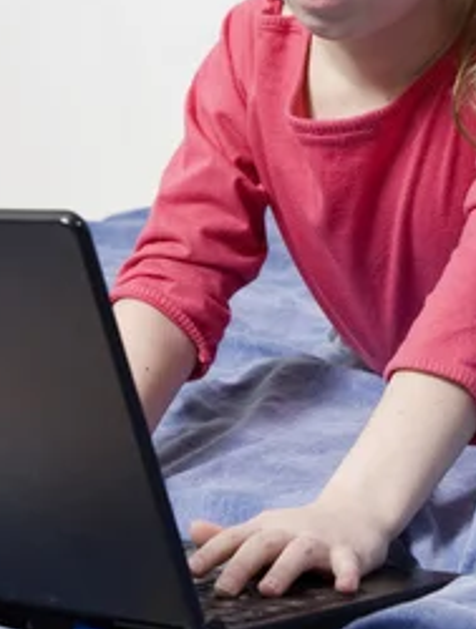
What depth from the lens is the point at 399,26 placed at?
4.51 ft

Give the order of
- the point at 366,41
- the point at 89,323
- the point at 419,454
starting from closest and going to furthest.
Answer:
the point at 89,323, the point at 419,454, the point at 366,41

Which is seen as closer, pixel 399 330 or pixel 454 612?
pixel 454 612

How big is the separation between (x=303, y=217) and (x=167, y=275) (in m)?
0.11

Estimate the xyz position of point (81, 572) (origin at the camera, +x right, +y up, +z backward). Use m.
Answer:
(-0.07, -0.12, -0.93)

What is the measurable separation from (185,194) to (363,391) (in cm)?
20

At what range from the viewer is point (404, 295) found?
1.47 m

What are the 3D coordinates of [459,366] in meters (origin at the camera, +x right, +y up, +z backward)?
(0.13, -0.03, -1.18)

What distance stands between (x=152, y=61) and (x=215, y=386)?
1.47 m

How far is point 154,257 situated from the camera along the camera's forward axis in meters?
1.50

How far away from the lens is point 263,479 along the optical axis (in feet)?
4.33

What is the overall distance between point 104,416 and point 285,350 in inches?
33.3

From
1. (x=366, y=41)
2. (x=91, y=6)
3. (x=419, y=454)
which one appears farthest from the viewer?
(x=91, y=6)

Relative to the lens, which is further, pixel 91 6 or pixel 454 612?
pixel 91 6

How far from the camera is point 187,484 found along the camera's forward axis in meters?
1.33

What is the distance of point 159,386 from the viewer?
56.5 inches

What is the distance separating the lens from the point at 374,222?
4.75 feet

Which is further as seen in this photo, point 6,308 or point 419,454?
point 419,454

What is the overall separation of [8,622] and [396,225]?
54cm

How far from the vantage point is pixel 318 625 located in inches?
38.8

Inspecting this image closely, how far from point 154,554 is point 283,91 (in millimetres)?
631

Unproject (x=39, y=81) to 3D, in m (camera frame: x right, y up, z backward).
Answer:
(-0.30, 0.35, -3.09)

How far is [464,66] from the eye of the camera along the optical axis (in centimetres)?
136
